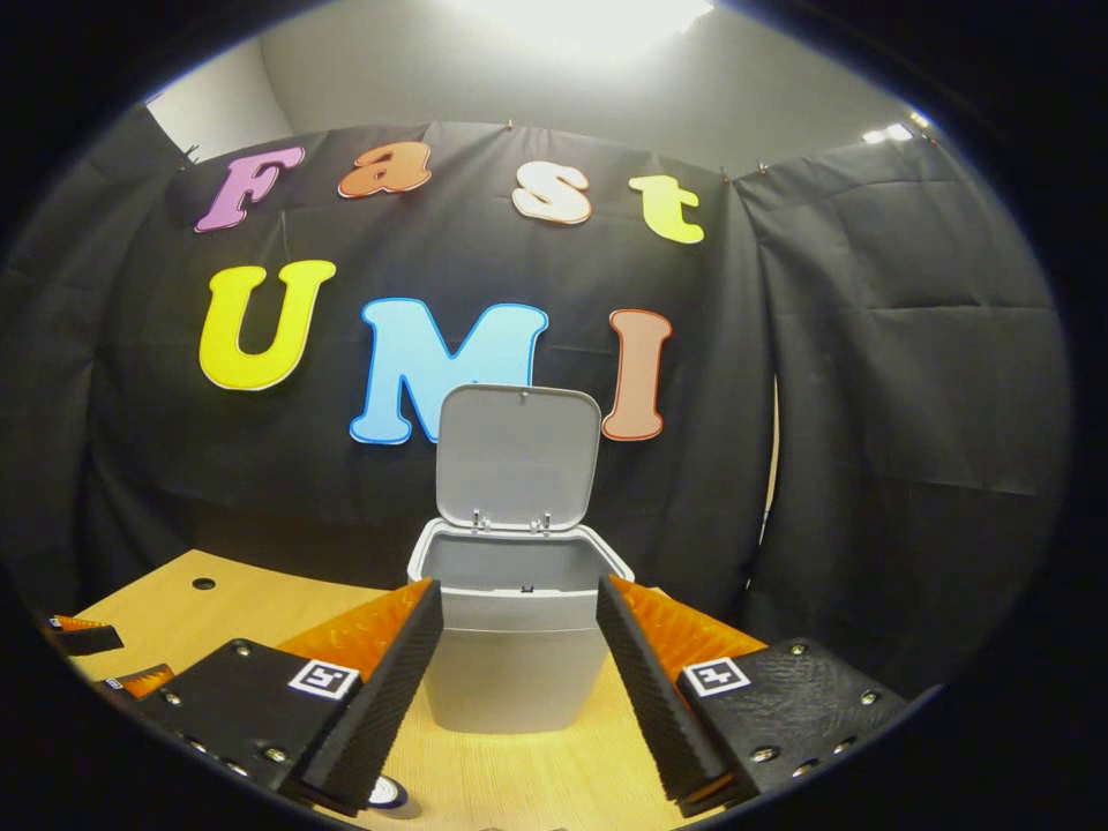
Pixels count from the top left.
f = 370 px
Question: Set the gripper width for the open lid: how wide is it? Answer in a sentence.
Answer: The span of the open lid from edge to edge is 18.7 cm.

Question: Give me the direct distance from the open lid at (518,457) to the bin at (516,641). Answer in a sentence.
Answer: Measured point to point, the open lid and the bin are 23.1 cm apart.

